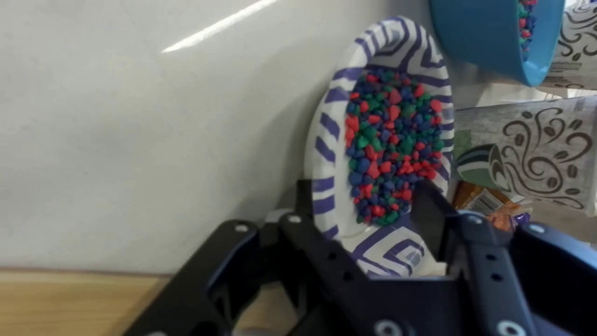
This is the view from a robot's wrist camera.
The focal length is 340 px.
The depth of the spot at pixel (162, 223) is 13 cm.
The distance between the lens and the patterned bowl @ (326, 137) is 13 cm.
In the comparison between the patterned cup @ (531, 149) and the spot at pixel (87, 156), the closer to the camera is the spot at pixel (87, 156).
Looking at the blue bowl @ (480, 37) and the spot at pixel (325, 61), the camera sits closer to the spot at pixel (325, 61).
In this image, the depth of the spot at pixel (171, 212) is roughly 13 cm.
